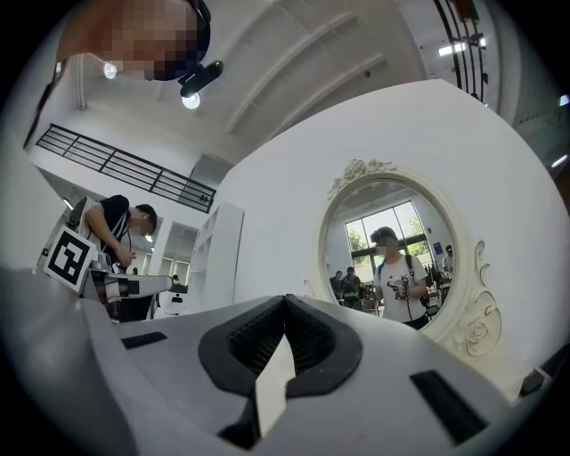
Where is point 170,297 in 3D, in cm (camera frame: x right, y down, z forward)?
(-167.2, 99.5, 147.3)

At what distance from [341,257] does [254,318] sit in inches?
19.44

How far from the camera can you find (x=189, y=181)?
3048 millimetres

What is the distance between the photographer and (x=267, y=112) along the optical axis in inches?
146.66

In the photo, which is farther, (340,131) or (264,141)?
(264,141)

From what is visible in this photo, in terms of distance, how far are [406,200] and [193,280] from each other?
189.9 cm

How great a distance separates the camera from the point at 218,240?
3.481 feet

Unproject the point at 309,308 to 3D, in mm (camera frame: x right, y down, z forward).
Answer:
(16, 54, 82)

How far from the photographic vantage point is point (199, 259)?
1309 millimetres

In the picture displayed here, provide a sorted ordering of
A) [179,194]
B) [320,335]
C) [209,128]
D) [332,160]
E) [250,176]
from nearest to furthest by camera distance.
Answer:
[320,335] < [332,160] < [250,176] < [179,194] < [209,128]

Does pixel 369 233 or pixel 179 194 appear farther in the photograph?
pixel 179 194

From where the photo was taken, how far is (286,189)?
2.951 feet

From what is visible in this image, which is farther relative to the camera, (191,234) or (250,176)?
(191,234)

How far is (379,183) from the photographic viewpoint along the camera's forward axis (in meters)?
0.46

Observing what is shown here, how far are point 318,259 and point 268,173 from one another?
0.99 metres

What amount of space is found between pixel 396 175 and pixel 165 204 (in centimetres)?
370.1

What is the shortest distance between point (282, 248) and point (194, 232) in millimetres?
3111

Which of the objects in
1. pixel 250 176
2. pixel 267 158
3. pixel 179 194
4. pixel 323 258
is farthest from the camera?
pixel 179 194

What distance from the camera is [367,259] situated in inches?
17.17

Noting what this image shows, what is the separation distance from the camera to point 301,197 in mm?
756

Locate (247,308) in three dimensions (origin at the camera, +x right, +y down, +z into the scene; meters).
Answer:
(-0.026, 0.054, 0.081)

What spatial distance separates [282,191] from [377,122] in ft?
2.32

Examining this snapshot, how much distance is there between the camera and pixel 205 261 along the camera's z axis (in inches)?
43.02
